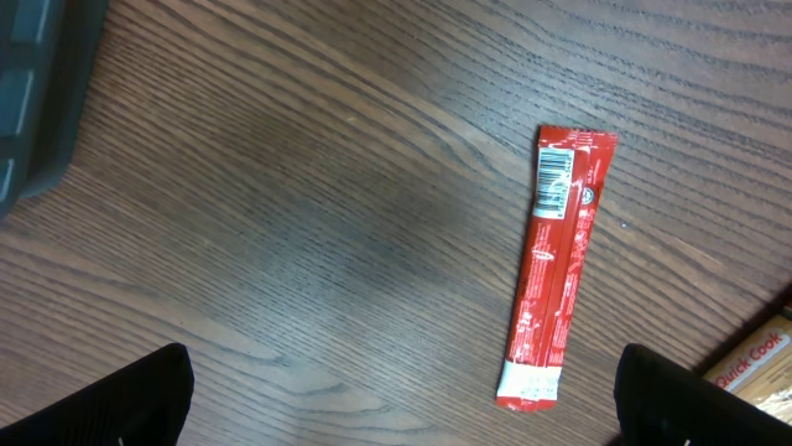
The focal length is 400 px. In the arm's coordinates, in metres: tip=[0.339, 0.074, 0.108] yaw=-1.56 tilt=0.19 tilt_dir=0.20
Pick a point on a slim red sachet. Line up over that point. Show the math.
Slim red sachet: at (576, 150)
Going straight down, the gripper lands at: (404, 228)
Offset right in the image ≈ 0.079 m
Offset up in the image ≈ 0.041 m
Image right, in the arm's axes = (cos(yaw), sin(yaw)) = (cos(-1.56), sin(-1.56)) = (0.011, -1.000)
Image up, in the arm's axes = (-sin(yaw), cos(yaw)) = (1.000, 0.011)
Move = offset right × image right + offset up × image up = 0.079 × (0.011, -1.000) + 0.041 × (1.000, 0.011) = (0.042, -0.079) m
Target = tip + move = (0.339, 0.074) + (0.042, -0.079) = (0.381, -0.005) m
Length of the move = √(0.042² + (-0.079)²) = 0.089 m
Lined up before moving (within 0.02 m)? 0.089 ≥ 0.02, so no
